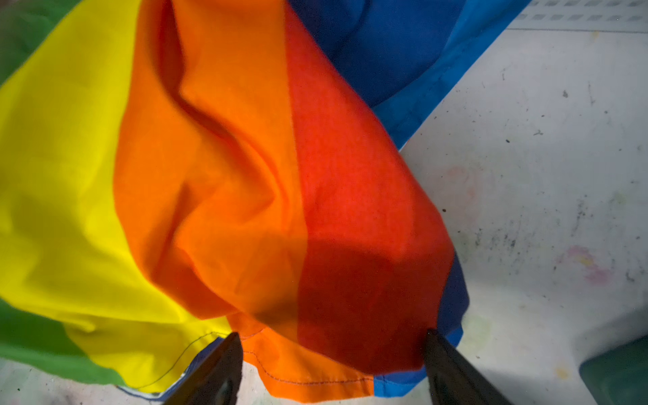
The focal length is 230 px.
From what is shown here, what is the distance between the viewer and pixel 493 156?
0.173 metres

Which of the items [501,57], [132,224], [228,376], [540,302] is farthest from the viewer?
[501,57]

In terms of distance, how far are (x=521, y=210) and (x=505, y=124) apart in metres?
0.062

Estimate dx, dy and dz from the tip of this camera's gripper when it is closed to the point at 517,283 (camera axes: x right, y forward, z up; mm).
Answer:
(135, 67, 1)

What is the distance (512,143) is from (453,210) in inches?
2.49

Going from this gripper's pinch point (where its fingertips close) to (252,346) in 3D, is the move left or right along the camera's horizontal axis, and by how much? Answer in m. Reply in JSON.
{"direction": "left", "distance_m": 0.047}

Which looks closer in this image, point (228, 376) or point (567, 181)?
point (228, 376)

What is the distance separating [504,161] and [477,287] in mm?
90

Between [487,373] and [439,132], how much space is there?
0.553ft

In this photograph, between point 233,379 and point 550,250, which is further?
point 550,250

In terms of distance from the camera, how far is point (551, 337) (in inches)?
6.04

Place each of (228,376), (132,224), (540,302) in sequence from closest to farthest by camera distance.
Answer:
(228,376) → (132,224) → (540,302)

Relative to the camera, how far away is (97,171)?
112 mm

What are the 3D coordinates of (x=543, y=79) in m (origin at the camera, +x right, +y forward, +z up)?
(0.161, 0.170, 0.091)

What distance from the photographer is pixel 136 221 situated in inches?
4.32

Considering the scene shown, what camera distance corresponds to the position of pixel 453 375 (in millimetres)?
70

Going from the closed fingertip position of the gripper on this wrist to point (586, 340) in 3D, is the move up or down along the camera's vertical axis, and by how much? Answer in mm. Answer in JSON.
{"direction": "down", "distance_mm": 30}

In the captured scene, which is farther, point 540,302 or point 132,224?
point 540,302

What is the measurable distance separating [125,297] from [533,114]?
0.984 ft

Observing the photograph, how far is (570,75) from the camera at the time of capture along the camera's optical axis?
0.167 metres

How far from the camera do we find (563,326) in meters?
0.152

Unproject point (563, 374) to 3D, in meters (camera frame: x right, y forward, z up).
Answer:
(0.156, 0.150, -0.102)

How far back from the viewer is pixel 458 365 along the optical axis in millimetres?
71

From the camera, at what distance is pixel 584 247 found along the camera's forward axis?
6.09 inches

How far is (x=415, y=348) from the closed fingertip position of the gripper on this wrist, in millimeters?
41

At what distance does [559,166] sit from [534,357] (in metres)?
0.126

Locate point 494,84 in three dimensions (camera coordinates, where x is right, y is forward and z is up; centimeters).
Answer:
(12.9, 17.7, 9.1)
